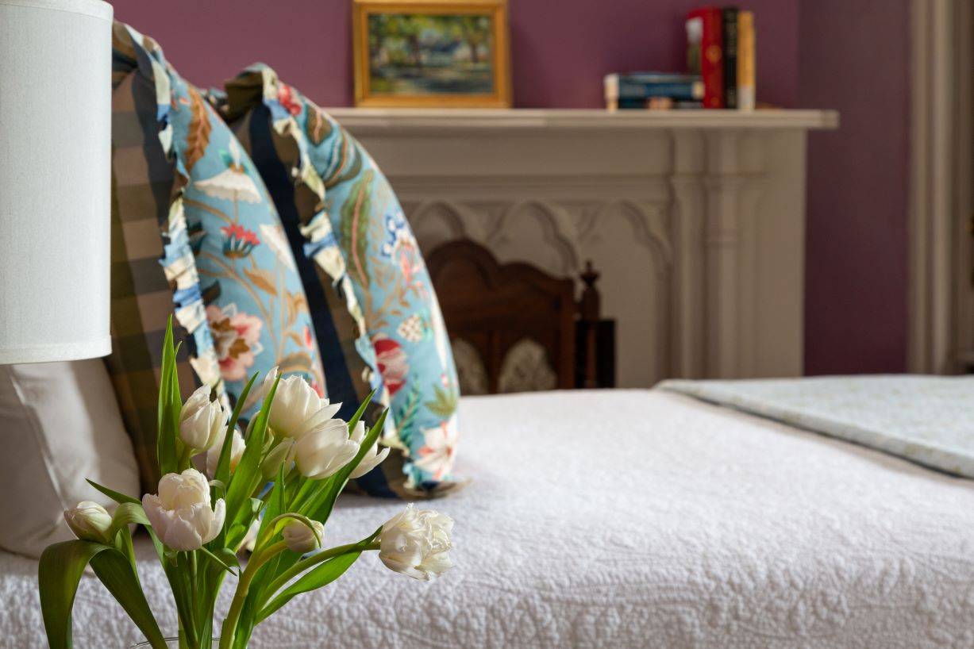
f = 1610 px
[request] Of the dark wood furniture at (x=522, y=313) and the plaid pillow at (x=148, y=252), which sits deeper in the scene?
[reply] The dark wood furniture is more distant.
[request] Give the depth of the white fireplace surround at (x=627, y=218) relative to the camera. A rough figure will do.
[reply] Estimated at 382 cm.
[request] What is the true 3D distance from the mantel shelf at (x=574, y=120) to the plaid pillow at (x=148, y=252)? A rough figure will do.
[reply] Just about 177 cm.
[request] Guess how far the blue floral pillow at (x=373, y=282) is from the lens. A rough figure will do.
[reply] Depth: 213 cm.
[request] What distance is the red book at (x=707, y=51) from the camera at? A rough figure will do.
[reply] 369 cm.
